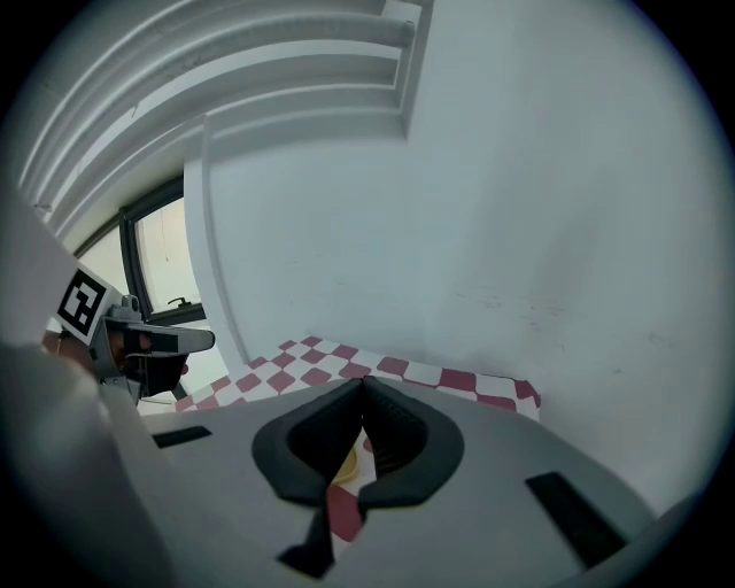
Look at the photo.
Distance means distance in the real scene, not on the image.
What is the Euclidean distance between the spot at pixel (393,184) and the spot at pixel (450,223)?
~330 mm
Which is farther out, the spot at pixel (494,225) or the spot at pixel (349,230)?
The spot at pixel (349,230)
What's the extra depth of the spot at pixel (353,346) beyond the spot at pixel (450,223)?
~272 mm
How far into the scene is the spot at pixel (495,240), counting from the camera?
~386 mm
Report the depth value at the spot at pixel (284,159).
~582 mm
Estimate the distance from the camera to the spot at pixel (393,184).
~695 mm
